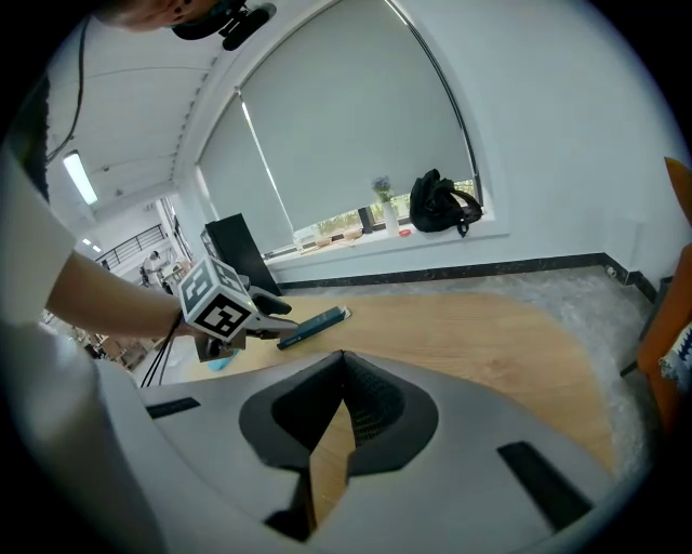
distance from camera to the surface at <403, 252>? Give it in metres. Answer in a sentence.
In this image, the depth of the surface at <403, 252> is roughly 1.098 m.

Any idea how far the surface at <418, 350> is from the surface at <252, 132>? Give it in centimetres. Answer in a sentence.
The direct distance between the surface at <418, 350> and the surface at <252, 132> works out to 226.4 cm.

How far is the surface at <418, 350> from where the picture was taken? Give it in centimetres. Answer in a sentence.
Looking through the camera, the surface at <418, 350> is about 23.2 cm away.

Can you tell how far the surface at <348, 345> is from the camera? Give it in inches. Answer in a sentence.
The surface at <348, 345> lies at roughly 11.6 in from the camera.

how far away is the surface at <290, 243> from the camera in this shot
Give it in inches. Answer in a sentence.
The range from the camera to the surface at <290, 243> is 74.0 in.

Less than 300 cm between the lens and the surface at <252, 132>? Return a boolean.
True

